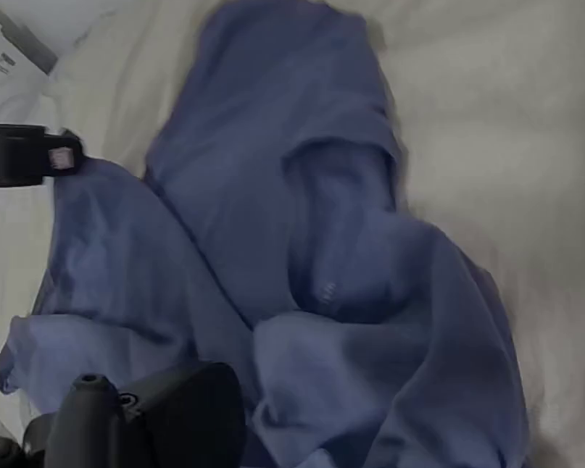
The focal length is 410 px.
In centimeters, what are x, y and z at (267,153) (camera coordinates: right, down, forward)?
(-1.7, -4.8, 25.6)

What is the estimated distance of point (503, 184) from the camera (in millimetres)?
161

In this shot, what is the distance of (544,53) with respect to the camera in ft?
0.54

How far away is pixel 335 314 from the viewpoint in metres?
0.19

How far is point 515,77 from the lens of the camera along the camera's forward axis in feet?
0.56

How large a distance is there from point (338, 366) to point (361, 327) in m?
0.02

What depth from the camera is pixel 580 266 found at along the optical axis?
5.03 inches

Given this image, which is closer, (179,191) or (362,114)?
(362,114)

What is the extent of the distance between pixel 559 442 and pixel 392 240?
4.30 inches

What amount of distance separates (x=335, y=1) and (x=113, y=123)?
351 mm

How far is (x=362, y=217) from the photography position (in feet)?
0.65

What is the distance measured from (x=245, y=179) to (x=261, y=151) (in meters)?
0.02

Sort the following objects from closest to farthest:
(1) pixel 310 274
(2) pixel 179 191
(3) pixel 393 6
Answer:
(1) pixel 310 274 → (3) pixel 393 6 → (2) pixel 179 191

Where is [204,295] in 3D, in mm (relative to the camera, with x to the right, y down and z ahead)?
(-53, 36, 244)

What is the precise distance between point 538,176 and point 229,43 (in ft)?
0.97

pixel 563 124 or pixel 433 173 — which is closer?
pixel 563 124

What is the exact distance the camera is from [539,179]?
14.9 cm

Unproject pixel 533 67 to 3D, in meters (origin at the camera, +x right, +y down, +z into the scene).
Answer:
(0.116, -0.083, 0.166)

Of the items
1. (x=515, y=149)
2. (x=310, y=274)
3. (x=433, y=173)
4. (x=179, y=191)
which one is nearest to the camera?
(x=515, y=149)

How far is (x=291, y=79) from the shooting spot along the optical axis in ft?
0.87

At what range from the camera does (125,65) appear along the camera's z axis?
0.61m

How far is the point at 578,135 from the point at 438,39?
0.362 feet

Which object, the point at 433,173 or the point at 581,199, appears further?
the point at 433,173
